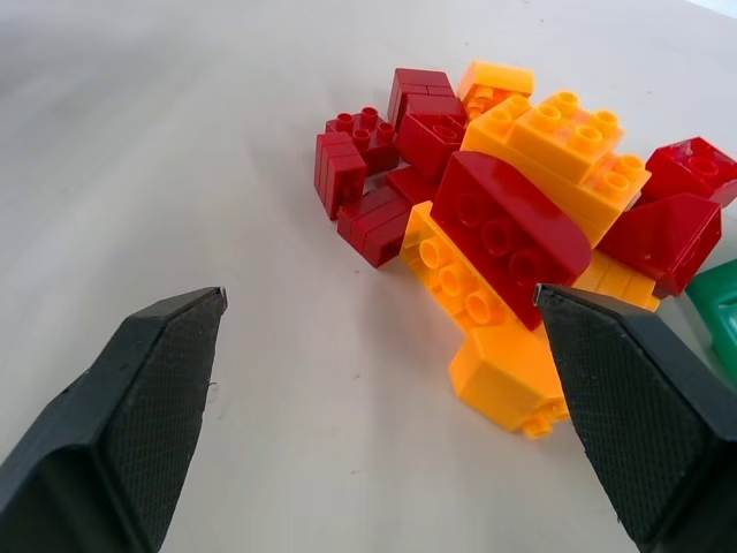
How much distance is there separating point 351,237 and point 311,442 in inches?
3.32

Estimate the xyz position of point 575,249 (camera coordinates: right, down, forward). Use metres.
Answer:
(0.059, -0.007, 0.125)

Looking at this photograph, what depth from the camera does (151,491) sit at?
6.7cm

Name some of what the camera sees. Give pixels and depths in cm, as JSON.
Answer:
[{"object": "curved red brick", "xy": [507, 236], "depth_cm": 13.4}]

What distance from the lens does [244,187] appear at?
209 millimetres

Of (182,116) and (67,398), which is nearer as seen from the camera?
(67,398)

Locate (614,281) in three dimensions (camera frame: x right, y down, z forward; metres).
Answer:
(0.090, 0.002, 0.162)

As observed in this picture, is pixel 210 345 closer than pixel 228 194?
Yes

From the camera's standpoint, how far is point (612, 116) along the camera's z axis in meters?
0.15

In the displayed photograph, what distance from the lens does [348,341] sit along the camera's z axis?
167 millimetres

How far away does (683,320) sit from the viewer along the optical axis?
0.618ft

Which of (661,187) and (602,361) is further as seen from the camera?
(661,187)

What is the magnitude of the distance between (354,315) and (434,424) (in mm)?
50

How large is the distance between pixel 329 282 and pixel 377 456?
0.07 meters

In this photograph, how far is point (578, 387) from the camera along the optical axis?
0.278 feet

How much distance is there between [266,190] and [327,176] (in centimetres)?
3.6

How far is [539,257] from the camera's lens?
0.13 metres

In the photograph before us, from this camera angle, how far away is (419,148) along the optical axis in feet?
0.64
